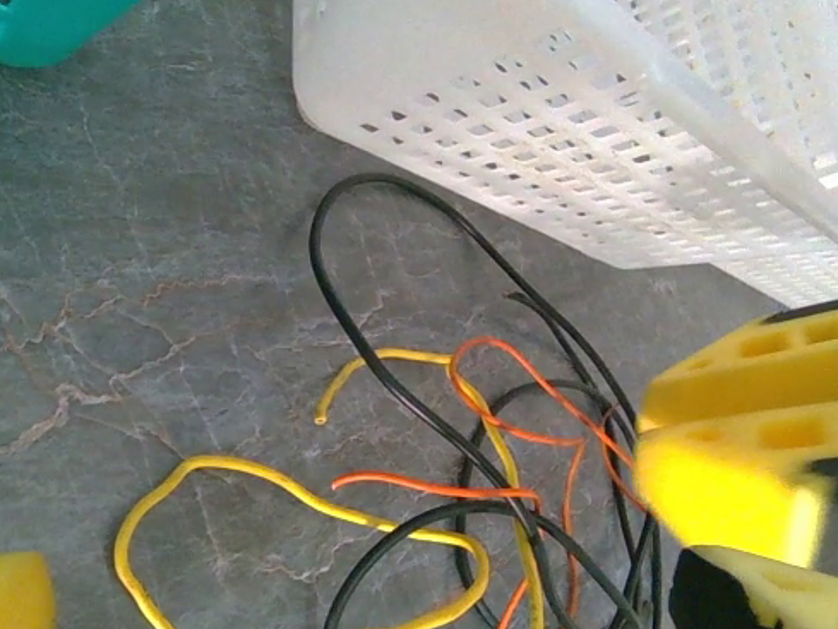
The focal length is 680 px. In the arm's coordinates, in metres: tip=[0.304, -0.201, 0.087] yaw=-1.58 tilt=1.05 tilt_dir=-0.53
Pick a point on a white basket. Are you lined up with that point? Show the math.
White basket: pixel (657, 91)
Spot straight below the gripper: (141, 597)
Error right in the picture: about 0.057 m
Error up in the picture: about 0.098 m
Picture right, in the arm's axes = (cos(yaw), sin(yaw)) = (cos(-1.58), sin(-1.58)) = (-0.009, -1.000)
Picture up, in the arm's axes = (-sin(yaw), cos(yaw)) = (1.000, -0.009)
Move = error right * picture right + error up * picture up = 0.057 * (-0.009, -1.000) + 0.098 * (1.000, -0.009) = (0.097, -0.058) m
Target = tip + move = (0.304, -0.201) + (0.097, -0.058) = (0.401, -0.259) m
Distance to move = sqrt(0.097^2 + (-0.058)^2) = 0.113 m
Lined up (within 0.02 m)? 0.113 >= 0.02, so no
